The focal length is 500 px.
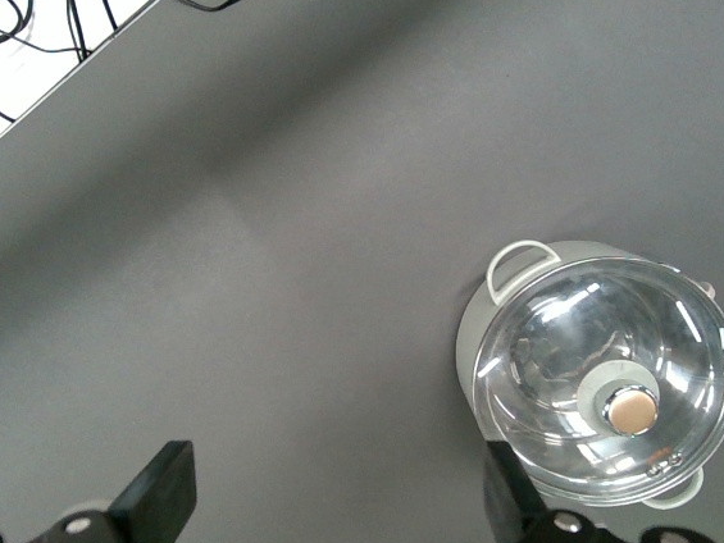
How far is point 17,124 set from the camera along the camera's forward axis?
0.592 meters

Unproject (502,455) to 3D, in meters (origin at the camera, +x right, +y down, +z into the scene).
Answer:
(0.039, 0.051, 0.136)

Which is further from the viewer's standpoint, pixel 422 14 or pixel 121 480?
pixel 121 480

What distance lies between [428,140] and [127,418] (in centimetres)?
51.3

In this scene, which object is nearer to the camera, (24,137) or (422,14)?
(422,14)

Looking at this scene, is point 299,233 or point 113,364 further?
point 113,364

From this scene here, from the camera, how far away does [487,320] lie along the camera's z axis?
0.464 m

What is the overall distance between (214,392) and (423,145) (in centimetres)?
39.4

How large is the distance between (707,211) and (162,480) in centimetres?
61.7

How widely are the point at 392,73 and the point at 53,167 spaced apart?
419 mm

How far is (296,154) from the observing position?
573 millimetres

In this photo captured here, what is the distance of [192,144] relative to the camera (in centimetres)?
58.0

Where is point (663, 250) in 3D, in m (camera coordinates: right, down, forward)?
(0.340, -0.024, 0.557)

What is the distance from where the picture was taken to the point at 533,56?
1.772ft

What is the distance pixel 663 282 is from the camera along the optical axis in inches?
17.58

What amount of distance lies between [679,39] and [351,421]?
0.564 metres

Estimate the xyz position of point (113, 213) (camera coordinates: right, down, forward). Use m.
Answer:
(-0.300, -0.070, 0.598)

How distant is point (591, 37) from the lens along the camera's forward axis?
53.3 centimetres

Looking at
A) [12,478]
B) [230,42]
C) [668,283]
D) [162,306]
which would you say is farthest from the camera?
[12,478]

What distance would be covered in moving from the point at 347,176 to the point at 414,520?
0.441 metres

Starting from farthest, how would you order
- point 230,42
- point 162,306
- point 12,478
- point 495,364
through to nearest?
point 12,478, point 162,306, point 230,42, point 495,364

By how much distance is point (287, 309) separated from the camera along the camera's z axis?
599 mm

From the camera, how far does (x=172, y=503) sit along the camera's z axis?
0.442 feet
